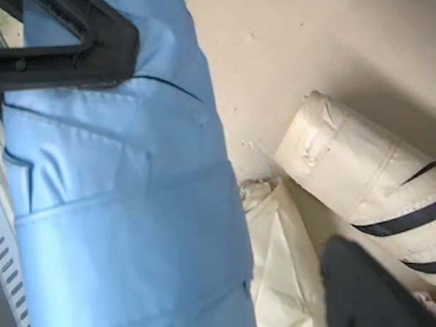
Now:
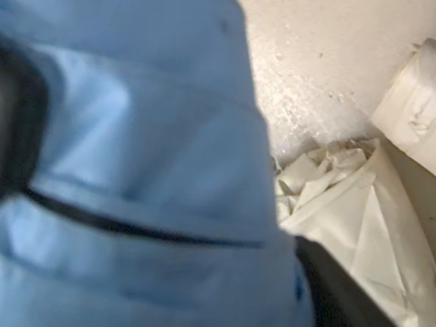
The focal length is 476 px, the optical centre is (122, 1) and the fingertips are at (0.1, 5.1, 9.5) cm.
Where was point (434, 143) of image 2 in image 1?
[320, 172]
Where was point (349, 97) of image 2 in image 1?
[257, 144]
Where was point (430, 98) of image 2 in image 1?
[316, 135]
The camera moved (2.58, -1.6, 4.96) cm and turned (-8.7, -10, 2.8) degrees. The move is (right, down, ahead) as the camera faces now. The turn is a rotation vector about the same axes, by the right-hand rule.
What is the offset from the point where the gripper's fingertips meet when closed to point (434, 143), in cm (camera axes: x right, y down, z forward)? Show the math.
Same point in image 1: (320, 172)
Lens distortion: small, but non-square pixels can throw off triangulation
Estimated depth ≈ 22.4 cm
Right of the camera ≈ 14.7 cm
Down from the camera ≈ 6.3 cm
From the fingertips = (right, down, depth) - fingertips = (14.7, 6.3, 22.4) - (0.1, 5.1, 9.5) = (14.6, 1.2, 12.9) cm
Would the fingertips close on that exact spot? no
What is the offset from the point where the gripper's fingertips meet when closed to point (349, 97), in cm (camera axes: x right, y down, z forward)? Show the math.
Same point in image 1: (257, 144)
Lens distortion: small, but non-square pixels can throw off triangulation
Estimated depth ≈ 30.0 cm
Right of the camera ≈ 14.3 cm
Down from the camera ≈ 5.7 cm
From the fingertips = (right, down, depth) - fingertips = (14.3, 5.7, 30.0) - (0.1, 5.1, 9.5) = (14.2, 0.6, 20.5) cm
Would the fingertips close on that exact spot? no
